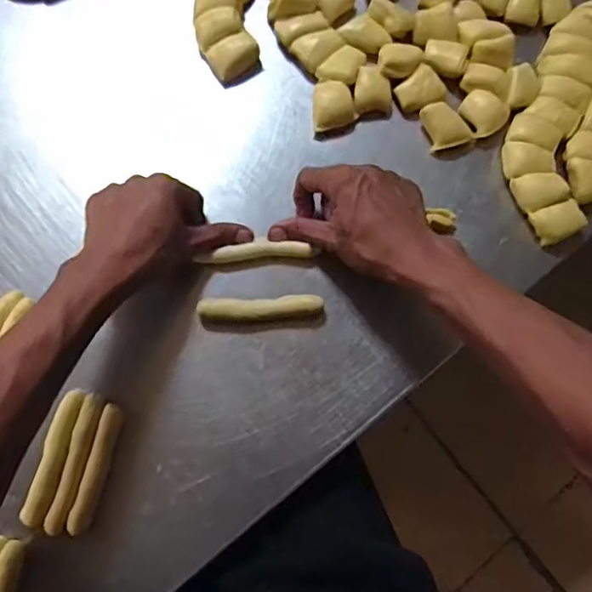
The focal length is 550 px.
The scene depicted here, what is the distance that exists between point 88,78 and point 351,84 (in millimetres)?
261

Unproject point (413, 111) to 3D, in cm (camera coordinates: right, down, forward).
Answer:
(11.5, -18.1, 53.3)

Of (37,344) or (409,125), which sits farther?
(409,125)

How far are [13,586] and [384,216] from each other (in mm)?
390

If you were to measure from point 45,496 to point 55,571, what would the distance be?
5.7 cm

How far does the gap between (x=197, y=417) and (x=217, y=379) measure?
1.33 inches

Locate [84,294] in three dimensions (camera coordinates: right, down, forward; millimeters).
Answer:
(-144, -1, 371)

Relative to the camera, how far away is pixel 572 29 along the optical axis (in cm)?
56.8

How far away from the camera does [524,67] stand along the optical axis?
1.787 ft

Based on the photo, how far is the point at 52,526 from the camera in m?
0.404

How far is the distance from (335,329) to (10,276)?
0.286m

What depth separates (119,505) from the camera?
0.428m

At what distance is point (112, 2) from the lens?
22.57 inches

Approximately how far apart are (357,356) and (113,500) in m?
0.228

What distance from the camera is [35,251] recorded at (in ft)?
1.586

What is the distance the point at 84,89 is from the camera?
539mm

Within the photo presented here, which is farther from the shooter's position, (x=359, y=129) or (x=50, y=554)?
(x=359, y=129)

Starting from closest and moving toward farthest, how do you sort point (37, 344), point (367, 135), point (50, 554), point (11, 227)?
point (37, 344)
point (50, 554)
point (11, 227)
point (367, 135)

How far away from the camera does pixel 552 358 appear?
33.0 centimetres

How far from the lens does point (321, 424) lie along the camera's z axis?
44.8cm

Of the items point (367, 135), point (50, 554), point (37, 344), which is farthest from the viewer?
point (367, 135)

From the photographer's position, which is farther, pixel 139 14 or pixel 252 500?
pixel 139 14

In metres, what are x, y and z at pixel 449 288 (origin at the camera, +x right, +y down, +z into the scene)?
(0.108, -0.005, 0.384)
